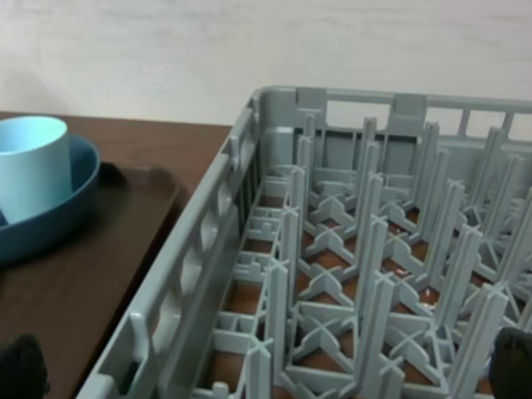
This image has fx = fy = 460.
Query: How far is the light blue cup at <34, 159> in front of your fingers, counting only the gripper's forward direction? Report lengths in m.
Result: 0.266 m
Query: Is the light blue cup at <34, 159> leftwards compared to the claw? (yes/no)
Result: yes
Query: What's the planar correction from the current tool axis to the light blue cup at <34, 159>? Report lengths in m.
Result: left: 0.177 m, down: 0.045 m
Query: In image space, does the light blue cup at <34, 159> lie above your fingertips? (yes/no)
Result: yes
